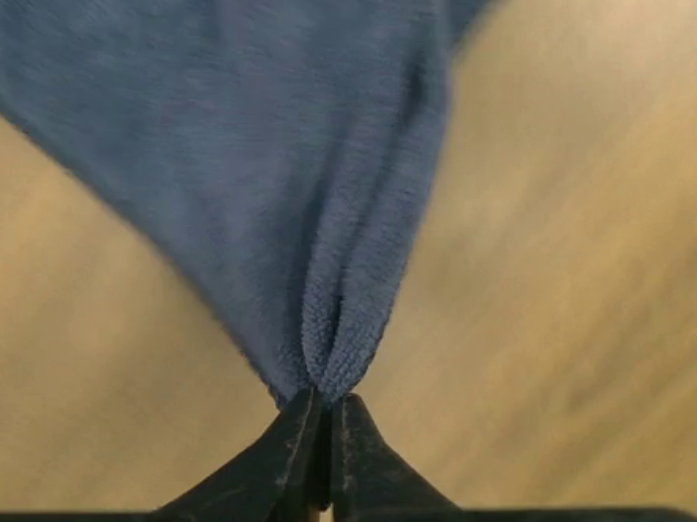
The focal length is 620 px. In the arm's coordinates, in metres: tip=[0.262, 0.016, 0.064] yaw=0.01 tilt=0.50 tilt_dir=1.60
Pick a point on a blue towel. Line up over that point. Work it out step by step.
Blue towel: pixel (246, 98)
Spot straight below the gripper: (337, 323)
Gap right in the image ≈ -0.022 m
Gap up in the image ≈ 0.068 m
Image right, in the arm's axes = (cos(yaw), sin(yaw)) = (cos(0.01), sin(0.01)) = (1.000, 0.010)
Image up, in the arm's axes = (-sin(yaw), cos(yaw)) = (-0.010, 1.000)
Move = gap right * image right + gap up * image up = -0.022 * (1.000, 0.010) + 0.068 * (-0.010, 1.000) = (-0.023, 0.068) m
New position = tip + move = (0.262, 0.016) + (-0.023, 0.068) = (0.239, 0.084) m
Length of the move = sqrt((-0.023)^2 + 0.068^2) = 0.072 m
Lined up before moving (within 0.02 m)? 0.072 >= 0.02, so no
